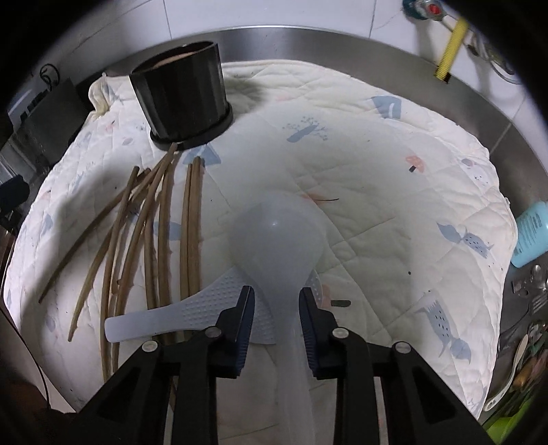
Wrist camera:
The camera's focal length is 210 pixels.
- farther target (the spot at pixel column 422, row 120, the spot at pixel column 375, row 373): The spot at pixel column 422, row 120.
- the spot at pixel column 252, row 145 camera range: 8.3 in.
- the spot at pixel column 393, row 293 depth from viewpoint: 5.5 in.
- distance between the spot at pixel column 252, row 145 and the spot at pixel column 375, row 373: 8.7 in.
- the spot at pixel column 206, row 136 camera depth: 8.3 in.
